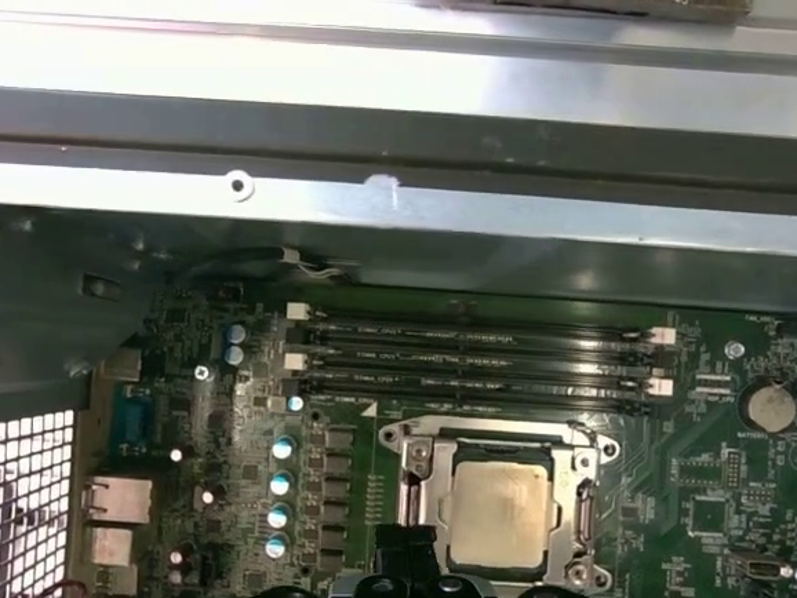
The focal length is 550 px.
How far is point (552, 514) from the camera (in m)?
0.226
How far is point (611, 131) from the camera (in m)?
0.085
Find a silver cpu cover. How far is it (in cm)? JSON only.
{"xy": [503, 488], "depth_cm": 22.5}
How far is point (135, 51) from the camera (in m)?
0.261
